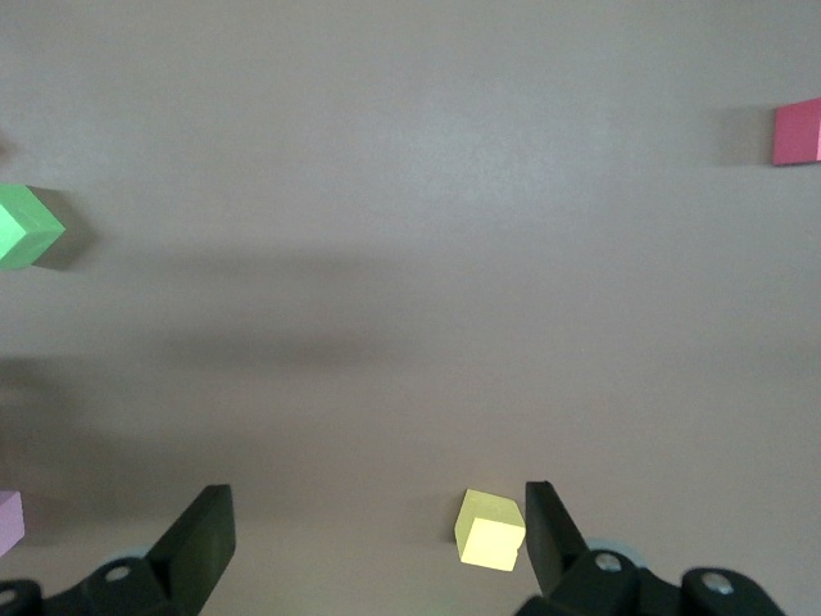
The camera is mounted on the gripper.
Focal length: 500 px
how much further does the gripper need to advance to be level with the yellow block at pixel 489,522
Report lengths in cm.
Approx. 36.7cm.
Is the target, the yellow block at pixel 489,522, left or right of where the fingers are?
Hmm, right.
